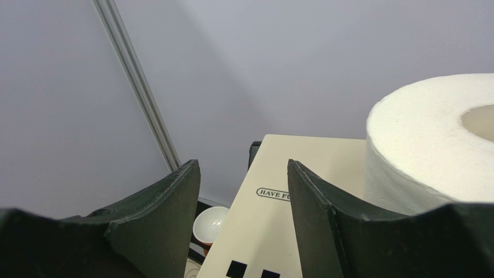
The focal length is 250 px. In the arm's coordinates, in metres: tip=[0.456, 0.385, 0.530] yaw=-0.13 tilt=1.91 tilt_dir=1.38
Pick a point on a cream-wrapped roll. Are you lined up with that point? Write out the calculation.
Cream-wrapped roll: at (429, 158)
Going straight down, the gripper lands at: (263, 246)
Error right in the picture ~ 0.079 m
Error up in the picture ~ -0.040 m (measured parallel to the ground, though from here the point appears above the landing spot)
Picture right, in the arm's axes = (cos(yaw), sin(yaw)) = (cos(-0.13), sin(-0.13)) = (0.992, -0.130)
Picture up, in the arm's axes = (-sin(yaw), cos(yaw)) = (0.130, 0.992)
Move = error right * picture right + error up * picture up = 0.079 * (0.992, -0.130) + (-0.040) * (0.130, 0.992) = (0.073, -0.050) m
Goal = tip + move = (0.456, 0.385) + (0.073, -0.050) = (0.529, 0.335) m
Distance to move = sqrt(0.073**2 + (-0.050)**2) = 0.088 m
Lined up (within 0.02 m)? 0.088 >= 0.02, so no
